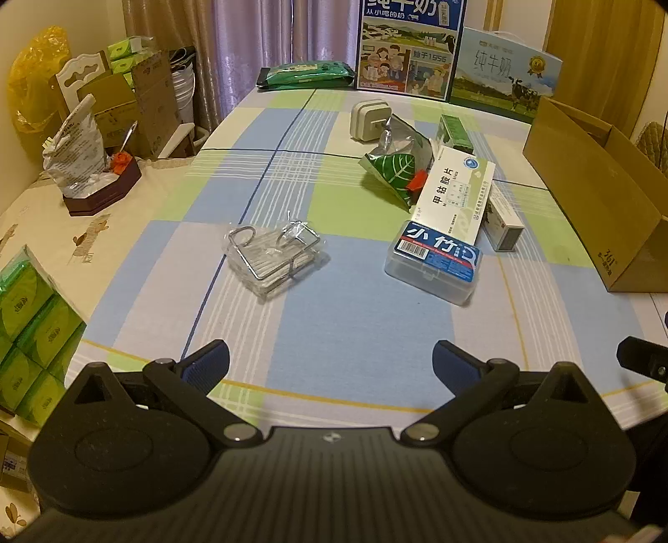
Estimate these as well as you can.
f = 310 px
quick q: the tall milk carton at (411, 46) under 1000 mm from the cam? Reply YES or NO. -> YES
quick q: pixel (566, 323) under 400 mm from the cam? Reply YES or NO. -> YES
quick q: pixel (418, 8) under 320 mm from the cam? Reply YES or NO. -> NO
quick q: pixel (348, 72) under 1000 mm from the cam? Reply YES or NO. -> YES
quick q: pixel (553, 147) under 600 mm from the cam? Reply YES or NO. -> YES
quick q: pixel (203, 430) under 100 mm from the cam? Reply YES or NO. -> YES
